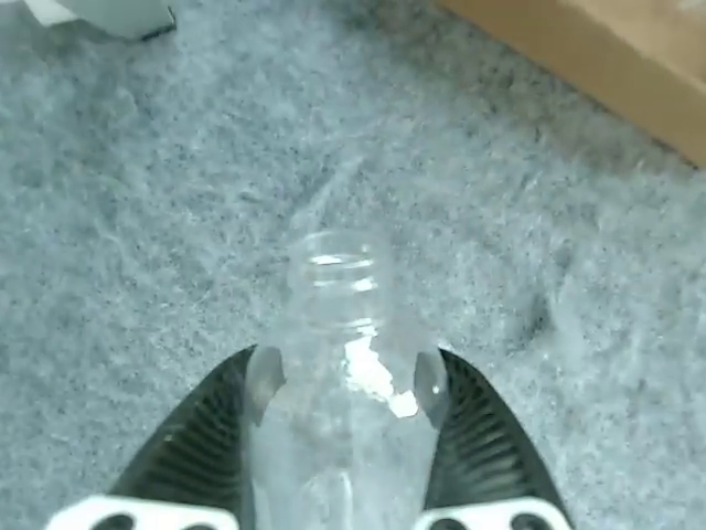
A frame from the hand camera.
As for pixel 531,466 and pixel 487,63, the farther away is pixel 487,63.
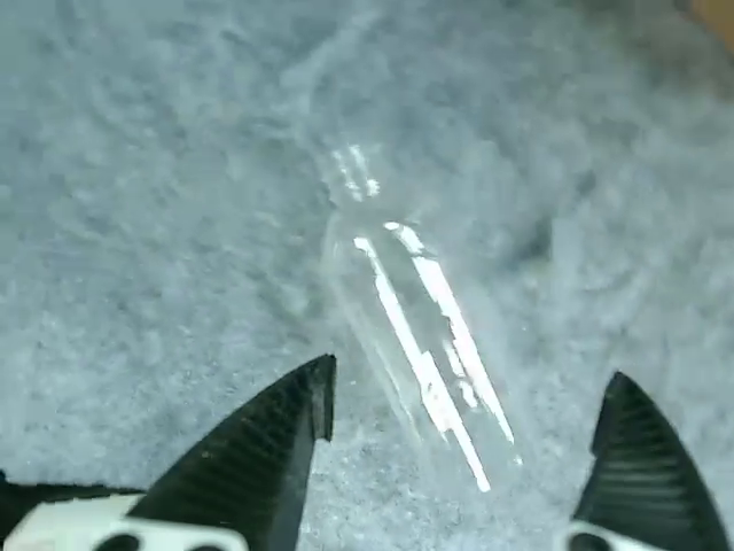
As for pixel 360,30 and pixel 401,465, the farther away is pixel 401,465.
